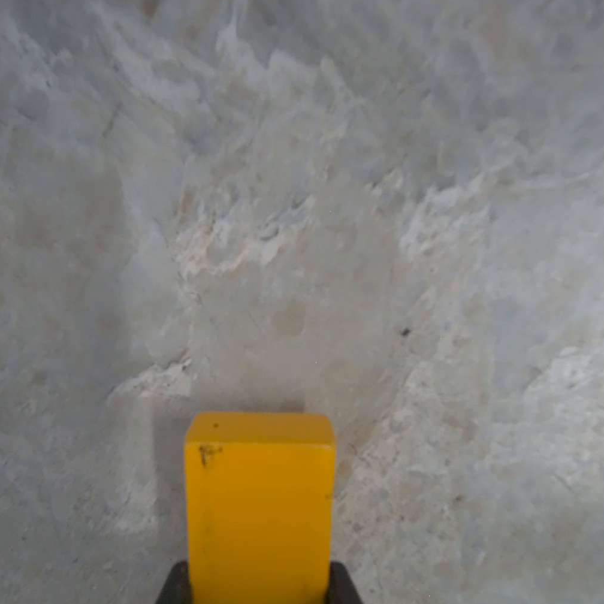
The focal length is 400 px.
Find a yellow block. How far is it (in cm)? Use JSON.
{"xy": [261, 460], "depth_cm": 7.8}
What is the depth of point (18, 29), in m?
0.094
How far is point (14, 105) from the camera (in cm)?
9.7
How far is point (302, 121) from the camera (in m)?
0.087
